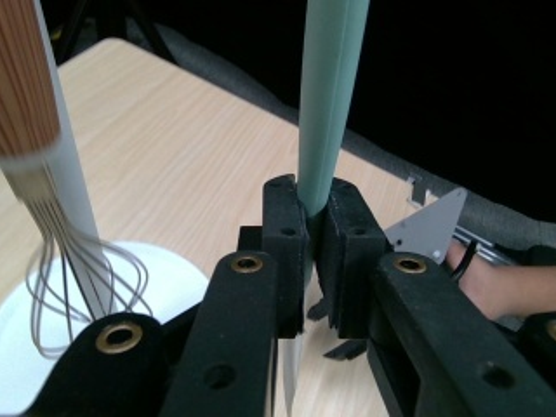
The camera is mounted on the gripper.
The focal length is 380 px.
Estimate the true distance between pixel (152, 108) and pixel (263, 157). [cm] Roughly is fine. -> 17 centimeters
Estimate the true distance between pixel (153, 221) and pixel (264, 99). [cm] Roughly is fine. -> 108 centimeters
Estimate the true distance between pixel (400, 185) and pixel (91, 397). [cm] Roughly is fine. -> 56 centimeters
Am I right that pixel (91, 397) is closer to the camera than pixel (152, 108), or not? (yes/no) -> yes
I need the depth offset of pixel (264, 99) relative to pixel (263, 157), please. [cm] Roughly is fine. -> 89 centimeters
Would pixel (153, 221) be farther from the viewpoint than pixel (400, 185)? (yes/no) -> no
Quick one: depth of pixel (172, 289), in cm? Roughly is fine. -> 38 centimeters
